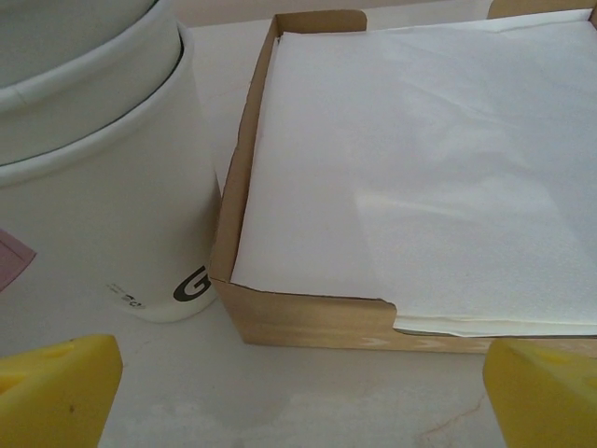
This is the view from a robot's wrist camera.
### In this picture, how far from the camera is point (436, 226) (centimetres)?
14.3 centimetres

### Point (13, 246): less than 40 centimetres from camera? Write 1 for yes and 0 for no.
1

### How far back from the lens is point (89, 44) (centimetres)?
7.5 centimetres

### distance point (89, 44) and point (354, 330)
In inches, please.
4.6 inches

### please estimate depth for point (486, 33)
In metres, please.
0.228 metres

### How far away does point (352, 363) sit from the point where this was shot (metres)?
0.154 metres

